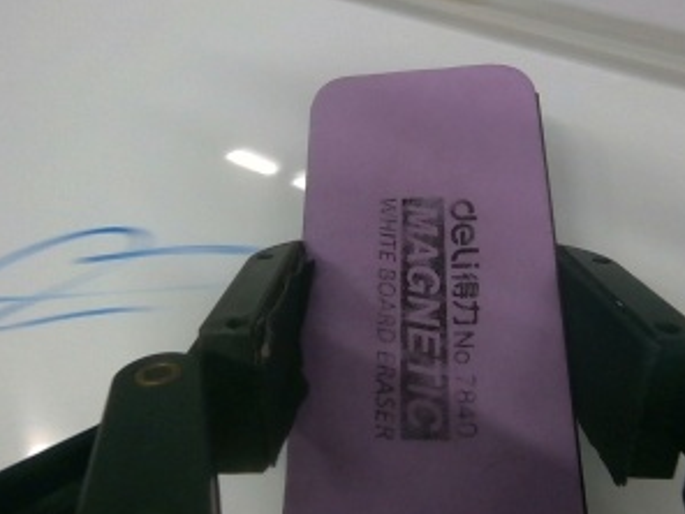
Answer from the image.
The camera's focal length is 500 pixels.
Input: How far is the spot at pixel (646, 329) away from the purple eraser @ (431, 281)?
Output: 3.3cm
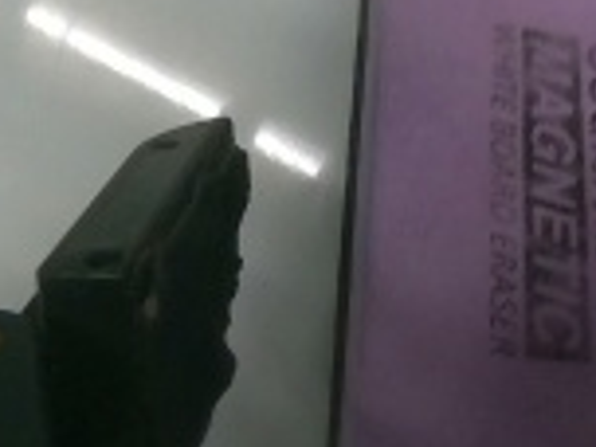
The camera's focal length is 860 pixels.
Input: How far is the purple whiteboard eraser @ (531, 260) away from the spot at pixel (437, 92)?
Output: 2.7cm
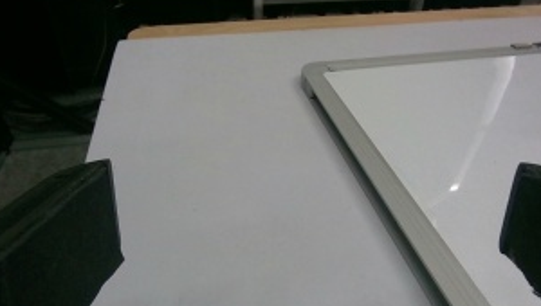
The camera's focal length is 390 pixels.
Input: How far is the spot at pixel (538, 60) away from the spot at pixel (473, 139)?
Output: 16.5cm
